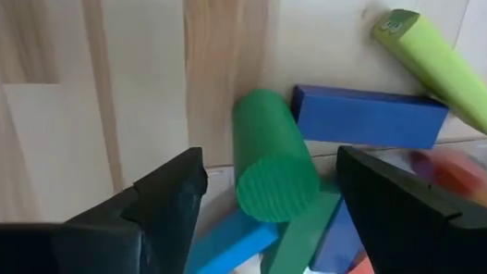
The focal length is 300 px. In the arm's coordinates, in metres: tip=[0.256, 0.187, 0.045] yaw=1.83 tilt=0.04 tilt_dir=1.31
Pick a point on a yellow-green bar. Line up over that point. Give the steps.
Yellow-green bar: at (444, 72)
Going straight down, the gripper lands at: (275, 159)
Gap right in the picture ~ 0.075 m
Gap up in the picture ~ 0.025 m
Picture right, in the arm's axes = (cos(yaw), sin(yaw)) = (cos(1.83), sin(1.83)) = (-0.256, 0.967)
Picture up, in the arm's axes = (-sin(yaw), cos(yaw)) = (-0.967, -0.256)
Move = gap right * picture right + gap up * picture up = 0.075 * (-0.256, 0.967) + 0.025 * (-0.967, -0.256) = (-0.043, 0.066) m
Goal = tip + move = (0.256, 0.187) + (-0.043, 0.066) = (0.213, 0.253) m
Length of the move = sqrt((-0.043)**2 + 0.066**2) = 0.079 m
Lined up already (within 0.02 m)? 0.079 >= 0.02, so no
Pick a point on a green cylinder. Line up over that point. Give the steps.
Green cylinder: at (267, 155)
Going straight down, the gripper lands at: (275, 159)
Gap right in the picture ~ -0.003 m
Gap up in the picture ~ 0.007 m
Picture right, in the arm's axes = (cos(yaw), sin(yaw)) = (cos(1.83), sin(1.83)) = (-0.256, 0.967)
Picture up, in the arm's axes = (-sin(yaw), cos(yaw)) = (-0.967, -0.256)
Move = gap right * picture right + gap up * picture up = -0.003 * (-0.256, 0.967) + 0.007 * (-0.967, -0.256) = (-0.006, -0.005) m
Goal = tip + move = (0.256, 0.187) + (-0.006, -0.005) = (0.250, 0.182) m
Length of the move = sqrt((-0.006)**2 + (-0.005)**2) = 0.008 m
Lined up already (within 0.02 m)? 0.008 < 0.02, so yes
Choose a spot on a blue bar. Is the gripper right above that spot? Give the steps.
Blue bar: at (366, 117)
Going straight down, the gripper lands at: (275, 159)
Gap right in the picture ~ 0.048 m
Gap up in the picture ~ 0.001 m
Picture right, in the arm's axes = (cos(yaw), sin(yaw)) = (cos(1.83), sin(1.83)) = (-0.256, 0.967)
Picture up, in the arm's axes = (-sin(yaw), cos(yaw)) = (-0.967, -0.256)
Move = gap right * picture right + gap up * picture up = 0.048 * (-0.256, 0.967) + 0.001 * (-0.967, -0.256) = (-0.013, 0.046) m
Goal = tip + move = (0.256, 0.187) + (-0.013, 0.046) = (0.243, 0.233) m
Length of the move = sqrt((-0.013)**2 + 0.046**2) = 0.048 m
Lined up (within 0.02 m)? 0.048 >= 0.02, so no
